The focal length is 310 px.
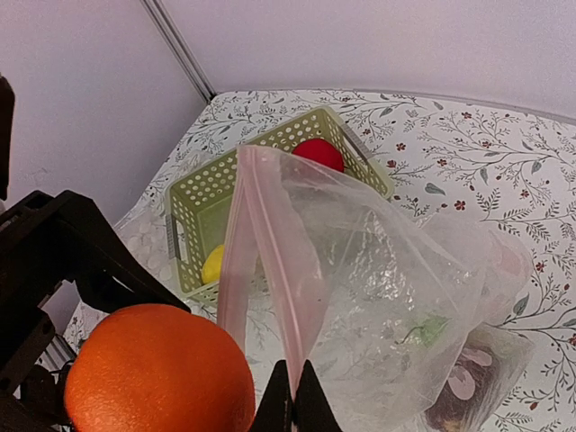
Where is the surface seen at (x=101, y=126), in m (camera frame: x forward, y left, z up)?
(0.561, 0.408, 0.191)

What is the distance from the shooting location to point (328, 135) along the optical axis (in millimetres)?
497

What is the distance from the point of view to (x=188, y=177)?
470 mm

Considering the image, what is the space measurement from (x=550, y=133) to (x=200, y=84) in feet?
2.678

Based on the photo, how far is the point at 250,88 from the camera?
736 mm

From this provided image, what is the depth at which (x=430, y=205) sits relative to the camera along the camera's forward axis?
398 millimetres

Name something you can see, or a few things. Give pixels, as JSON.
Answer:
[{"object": "pale pink zipper", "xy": [271, 271]}, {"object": "zip-top bag", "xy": [387, 288]}]

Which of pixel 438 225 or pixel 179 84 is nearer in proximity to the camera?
pixel 438 225

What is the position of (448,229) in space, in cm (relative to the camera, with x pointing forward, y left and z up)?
(35.8, -20.5, -2.0)

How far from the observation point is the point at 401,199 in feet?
1.372

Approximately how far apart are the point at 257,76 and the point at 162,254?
46.4 centimetres

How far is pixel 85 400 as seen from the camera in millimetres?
62

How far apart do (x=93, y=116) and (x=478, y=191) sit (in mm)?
727

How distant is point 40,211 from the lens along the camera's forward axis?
0.110 m

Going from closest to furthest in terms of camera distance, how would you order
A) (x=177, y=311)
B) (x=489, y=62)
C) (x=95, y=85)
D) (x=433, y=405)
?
1. (x=177, y=311)
2. (x=433, y=405)
3. (x=489, y=62)
4. (x=95, y=85)

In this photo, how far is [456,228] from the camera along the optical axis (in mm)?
357

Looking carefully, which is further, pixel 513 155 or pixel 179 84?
pixel 179 84

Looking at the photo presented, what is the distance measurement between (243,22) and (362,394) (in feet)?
2.231
